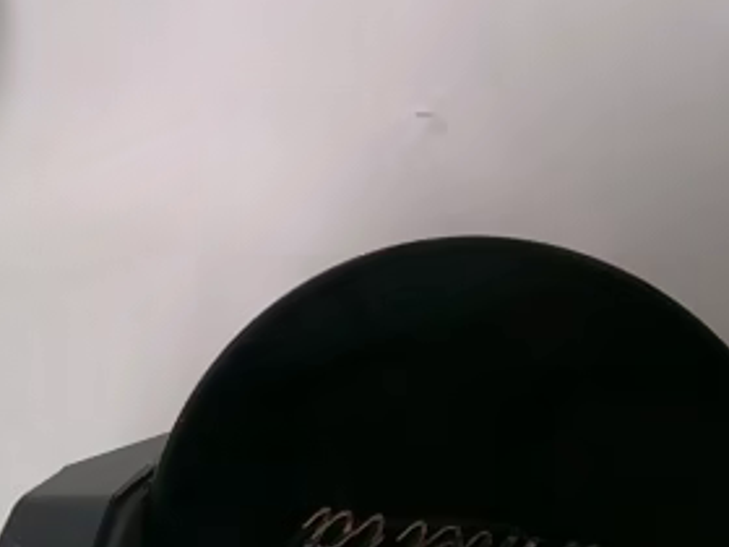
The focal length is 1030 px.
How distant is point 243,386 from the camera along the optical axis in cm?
7.4

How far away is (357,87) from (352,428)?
0.066m

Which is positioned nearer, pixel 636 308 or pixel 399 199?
pixel 636 308

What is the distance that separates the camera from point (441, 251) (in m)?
0.077

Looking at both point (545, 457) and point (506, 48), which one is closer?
point (545, 457)

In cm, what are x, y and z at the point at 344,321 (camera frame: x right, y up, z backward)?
(-0.1, -0.4, -7.6)

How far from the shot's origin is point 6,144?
0.411ft

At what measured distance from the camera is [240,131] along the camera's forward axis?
0.127 m

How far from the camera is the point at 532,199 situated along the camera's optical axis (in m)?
0.125

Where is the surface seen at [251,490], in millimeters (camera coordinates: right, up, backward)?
(-8, -16, -72)

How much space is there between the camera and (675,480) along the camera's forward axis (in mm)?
72

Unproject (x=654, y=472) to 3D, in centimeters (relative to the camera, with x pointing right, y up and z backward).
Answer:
(2.1, -1.4, -7.2)

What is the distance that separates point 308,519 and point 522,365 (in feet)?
0.062

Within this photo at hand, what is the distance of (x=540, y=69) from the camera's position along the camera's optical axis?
13.2 cm

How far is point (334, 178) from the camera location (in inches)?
4.94

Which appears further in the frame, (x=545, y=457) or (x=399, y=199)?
(x=399, y=199)

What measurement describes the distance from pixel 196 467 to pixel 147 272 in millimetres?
51

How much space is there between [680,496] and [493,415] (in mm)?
14

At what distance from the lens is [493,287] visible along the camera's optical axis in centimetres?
7.6

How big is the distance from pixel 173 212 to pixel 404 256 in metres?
0.053

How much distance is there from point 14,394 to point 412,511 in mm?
59
